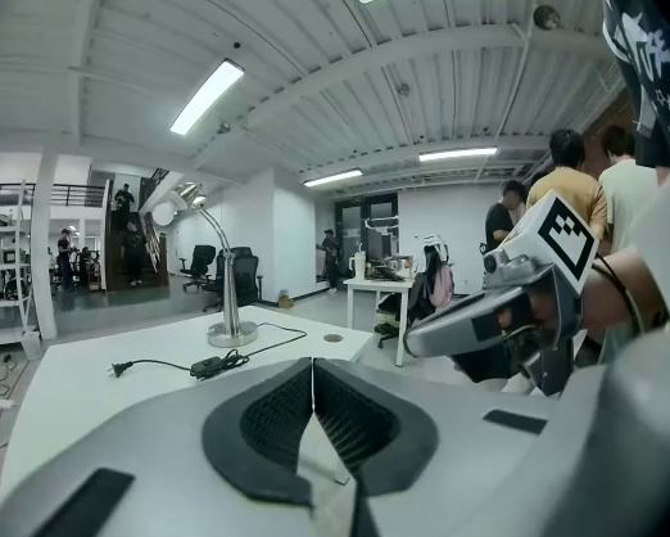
> As seen in the photo, which lies farther from the camera: the lamp located at (227, 288) or the point at (211, 253)?
A. the lamp located at (227, 288)
B. the point at (211, 253)
B
> As seen in the photo, which lies farther from the camera: the inline switch located at (206, 365) or the point at (351, 302)?
A. the point at (351, 302)
B. the inline switch located at (206, 365)
A
> As seen in the photo, which lies farther from the camera: the point at (256, 194) or the point at (254, 364)?
A. the point at (256, 194)
B. the point at (254, 364)
A
> As seen in the photo, which lies farther from the camera: the point at (490, 279) or the point at (322, 316)?
A. the point at (490, 279)
B. the point at (322, 316)
B
> The inline switch located at (206, 365) from the lamp located at (227, 288), distance?
A. 114 mm
B. 240 mm
B
> Distance of the point at (200, 334) from the lens?
A. 865 mm
B. 515 mm
B
> How far off is the point at (351, 302) from the point at (200, 334)?
A. 719 mm
B. 338 mm
C. 3247 mm
D. 1527 mm
D
